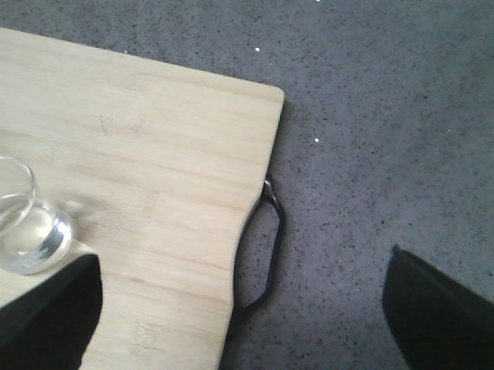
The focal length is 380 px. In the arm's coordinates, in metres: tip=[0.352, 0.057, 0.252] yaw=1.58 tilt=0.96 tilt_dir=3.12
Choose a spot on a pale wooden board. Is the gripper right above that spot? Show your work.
Pale wooden board: pixel (164, 183)
Where the gripper would land: (243, 354)
Offset right in the image ≈ -0.053 m
Offset up in the image ≈ 0.102 m
Image right, in the arm's axes = (cos(yaw), sin(yaw)) = (cos(1.58), sin(1.58)) = (-0.009, 1.000)
Image up, in the arm's axes = (-sin(yaw), cos(yaw)) = (-1.000, -0.009)
Move = offset right × image right + offset up × image up = -0.053 × (-0.009, 1.000) + 0.102 × (-1.000, -0.009) = (-0.102, -0.054) m
New position = tip + move = (0.352, 0.057) + (-0.102, -0.054) = (0.250, 0.003) m
Length of the move = √((-0.102)² + (-0.054)²) = 0.115 m
Lined up (within 0.02 m)? 0.115 ≥ 0.02, so no
